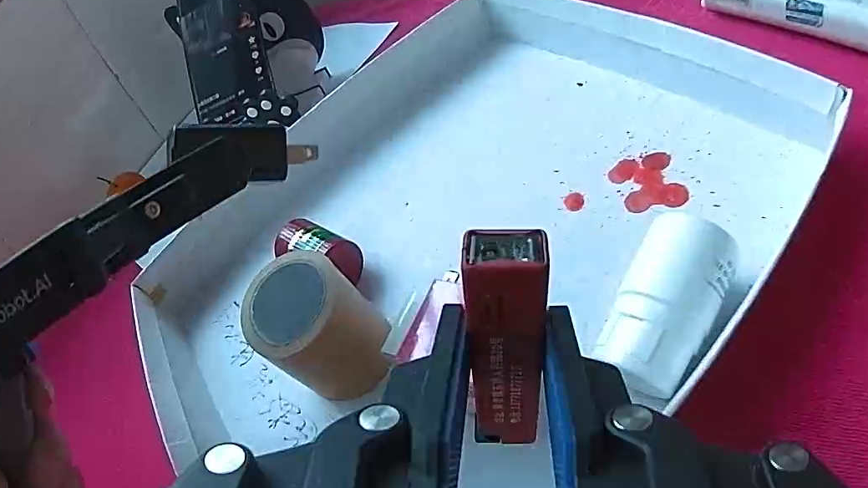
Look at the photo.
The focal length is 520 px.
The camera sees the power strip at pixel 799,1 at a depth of 26 cm.
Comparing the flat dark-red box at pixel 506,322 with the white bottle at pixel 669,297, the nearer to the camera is the flat dark-red box.
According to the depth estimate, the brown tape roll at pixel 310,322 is 18 cm from the camera.
